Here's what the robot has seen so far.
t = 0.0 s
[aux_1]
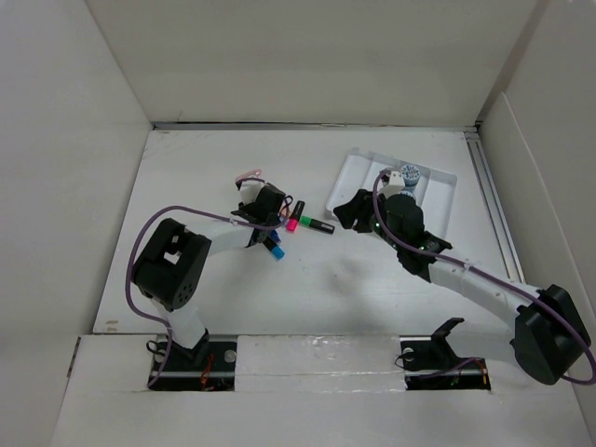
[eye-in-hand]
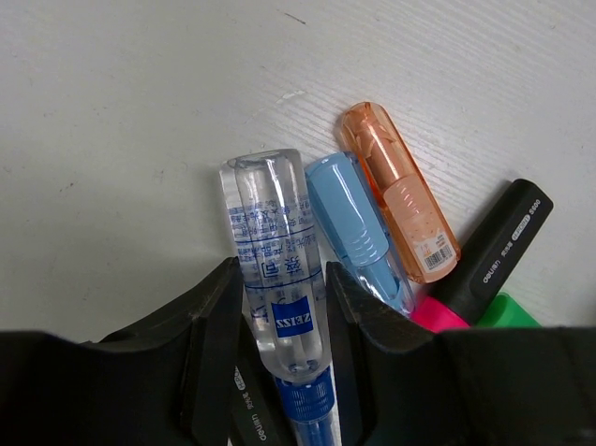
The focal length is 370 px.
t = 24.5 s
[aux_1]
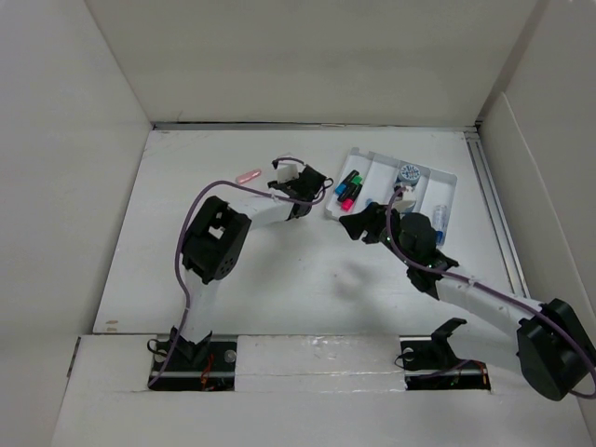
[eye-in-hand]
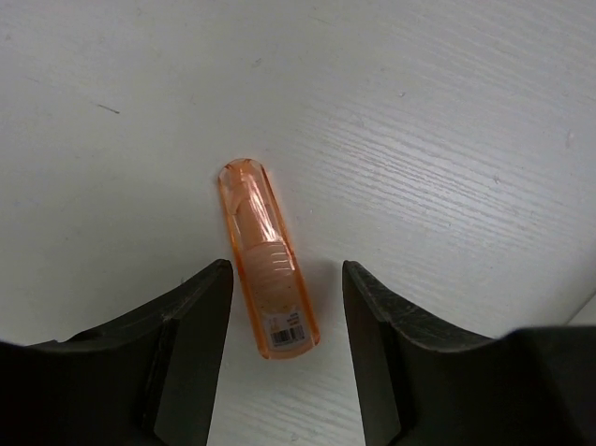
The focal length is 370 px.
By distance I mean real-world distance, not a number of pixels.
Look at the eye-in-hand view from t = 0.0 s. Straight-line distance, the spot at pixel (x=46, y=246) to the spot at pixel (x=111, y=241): 2.4 cm.
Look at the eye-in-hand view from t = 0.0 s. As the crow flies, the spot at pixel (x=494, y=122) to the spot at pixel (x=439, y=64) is 3.9 cm.
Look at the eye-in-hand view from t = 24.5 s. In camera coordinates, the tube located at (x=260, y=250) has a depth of 14.8 cm.
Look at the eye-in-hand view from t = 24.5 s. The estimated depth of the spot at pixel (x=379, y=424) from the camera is 8.2 cm.
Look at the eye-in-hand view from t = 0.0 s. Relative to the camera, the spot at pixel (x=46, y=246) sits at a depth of 14.5 cm.
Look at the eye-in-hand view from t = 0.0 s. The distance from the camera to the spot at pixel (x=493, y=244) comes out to 16.7 cm.
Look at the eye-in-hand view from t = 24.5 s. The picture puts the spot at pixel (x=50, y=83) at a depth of 15.8 cm.
